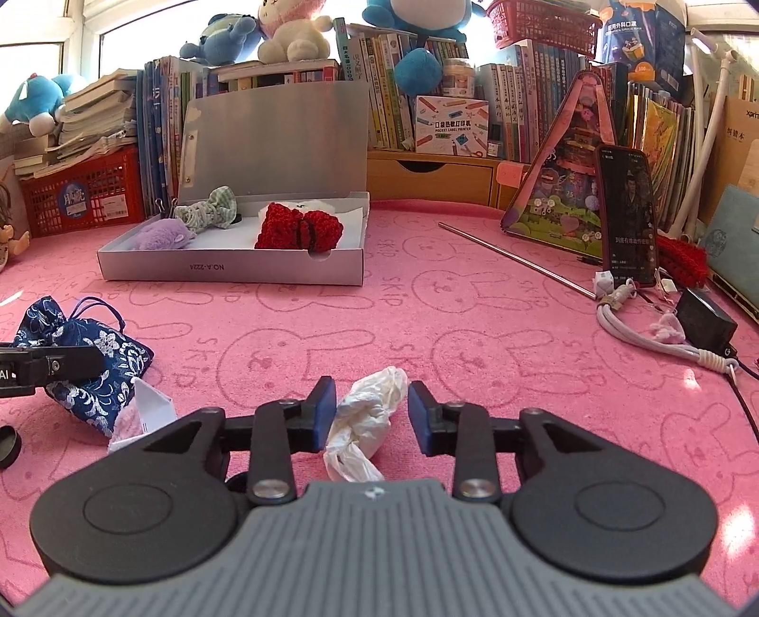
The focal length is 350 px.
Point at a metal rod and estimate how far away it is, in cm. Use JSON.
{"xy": [502, 251], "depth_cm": 39.6}
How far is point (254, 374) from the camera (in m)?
0.209
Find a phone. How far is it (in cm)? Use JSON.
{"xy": [625, 191], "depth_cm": 31.7}
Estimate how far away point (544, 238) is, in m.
0.434
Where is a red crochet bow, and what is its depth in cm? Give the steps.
Location: (285, 228)
Opposite edges: (261, 224), (339, 238)
Size in the image = √((339 − 261)² + (238 − 224)²) = 79 px
Actual size ≈ 8.1 cm
Depth = focal length × actual size / size in the image = 350 × 8.1 / 79 = 35.9 cm
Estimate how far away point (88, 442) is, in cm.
14.1
